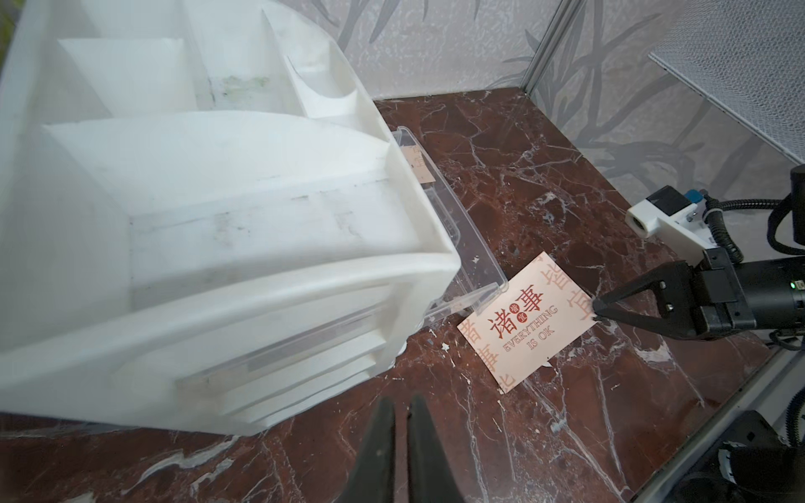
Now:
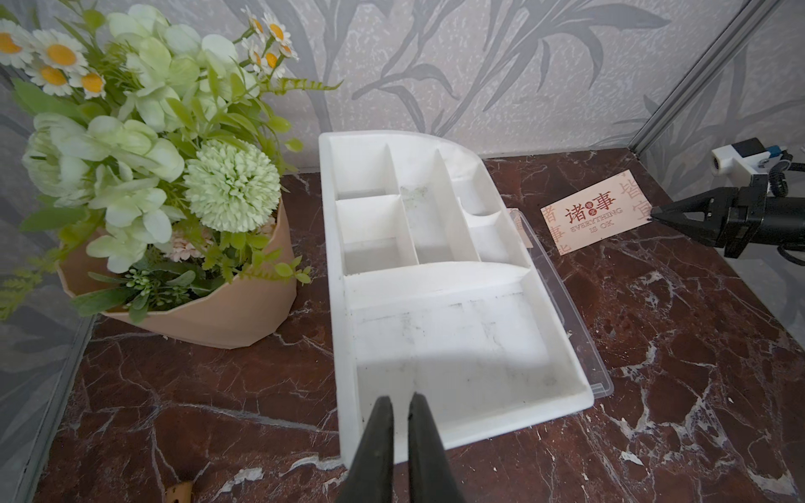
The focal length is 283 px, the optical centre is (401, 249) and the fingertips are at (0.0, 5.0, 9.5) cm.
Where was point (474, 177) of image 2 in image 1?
[330, 66]
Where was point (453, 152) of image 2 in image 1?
[288, 20]
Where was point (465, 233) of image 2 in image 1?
[297, 99]
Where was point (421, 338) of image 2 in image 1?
[244, 239]
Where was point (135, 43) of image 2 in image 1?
out of view
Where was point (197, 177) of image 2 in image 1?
out of view
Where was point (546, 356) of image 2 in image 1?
[416, 239]
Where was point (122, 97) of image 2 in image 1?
out of view
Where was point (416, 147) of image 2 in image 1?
[233, 8]
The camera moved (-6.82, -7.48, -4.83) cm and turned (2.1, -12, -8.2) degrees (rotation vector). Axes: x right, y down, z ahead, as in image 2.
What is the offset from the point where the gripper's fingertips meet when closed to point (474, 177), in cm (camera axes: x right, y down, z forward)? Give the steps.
Match in image 1: (330, 66)
Lens distortion: small
With the camera's turn undone = (330, 66) rotated by (-2.1, 12, 8.2) degrees = (416, 80)
Shift in y = 80 - 177 = -97 px
Pixels from centre = 80 - 249 = -169 px
Depth = (focal length * move down - pixels from centre * move ahead) / shift = (283 * (-7.48) - (-169) * (-4.83)) / (-97) = (-2116.84 - 816.27) / (-97) = -2933.11 / (-97) = 30.2 cm
Right of the camera ≈ 7.9 cm
Down from the camera ≈ -7.3 cm
From the fingertips = (right, down, depth) - fingertips = (7.9, -7.3, 30.2) - (0.0, 5.0, 9.5) = (7.9, -12.3, 20.7) cm
Between the fingers? no
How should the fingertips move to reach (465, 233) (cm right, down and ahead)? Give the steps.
Match in image 1: (297, 99)
Lens distortion: small
With the camera's turn undone = (297, 99) rotated by (-2.1, 12, 8.2) degrees = (381, 110)
Shift in y = 110 - 233 = -123 px
Pixels from centre = 110 - 249 = -139 px
Depth = (focal length * move down - pixels from centre * move ahead) / shift = (283 * (-7.48) - (-139) * (-4.83)) / (-123) = (-2116.84 - 671.37) / (-123) = -2788.21 / (-123) = 22.7 cm
Right of the camera = (x - centre x) * depth / focal length = (465 - 401) * 22.7 / 283 = 5.1 cm
Down from the camera = (y - centre y) * depth / focal length = (233 - 249) * 22.7 / 283 = -1.3 cm
From the fingertips = (right, down, depth) - fingertips = (5.1, -1.3, 22.7) - (0.0, 5.0, 9.5) = (5.1, -6.3, 13.2) cm
Between the fingers? no
